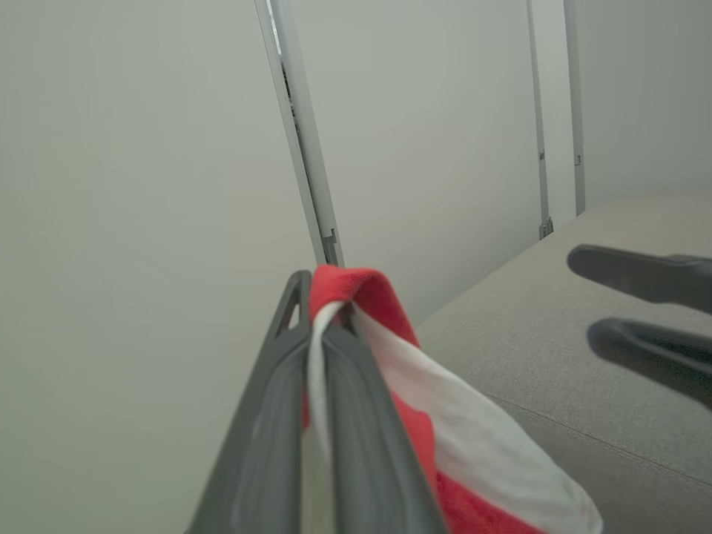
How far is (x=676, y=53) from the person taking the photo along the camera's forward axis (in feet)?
3.54

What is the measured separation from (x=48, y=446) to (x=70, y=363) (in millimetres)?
127

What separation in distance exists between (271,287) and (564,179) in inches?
52.13

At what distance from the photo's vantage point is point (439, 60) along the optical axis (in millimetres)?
995

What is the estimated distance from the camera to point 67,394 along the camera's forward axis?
0.50m

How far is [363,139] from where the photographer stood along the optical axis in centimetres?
84.5

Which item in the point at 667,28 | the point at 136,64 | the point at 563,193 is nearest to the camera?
the point at 136,64

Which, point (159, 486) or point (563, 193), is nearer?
point (159, 486)

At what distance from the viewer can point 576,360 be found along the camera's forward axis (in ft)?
1.53

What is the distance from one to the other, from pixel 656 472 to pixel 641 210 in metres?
0.78

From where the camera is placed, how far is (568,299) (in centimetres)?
59.5

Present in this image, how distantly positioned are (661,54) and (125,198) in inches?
59.15

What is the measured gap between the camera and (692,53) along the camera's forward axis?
1053mm

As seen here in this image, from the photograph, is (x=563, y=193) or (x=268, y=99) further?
(x=563, y=193)

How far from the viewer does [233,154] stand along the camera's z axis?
2.095 ft

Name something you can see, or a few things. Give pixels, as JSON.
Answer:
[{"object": "cloth", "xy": [464, 437]}]

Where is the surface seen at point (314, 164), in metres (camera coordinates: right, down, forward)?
(-0.089, -0.220, 0.764)

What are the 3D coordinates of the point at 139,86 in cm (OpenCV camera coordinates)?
(-33.3, -27.9, 51.9)
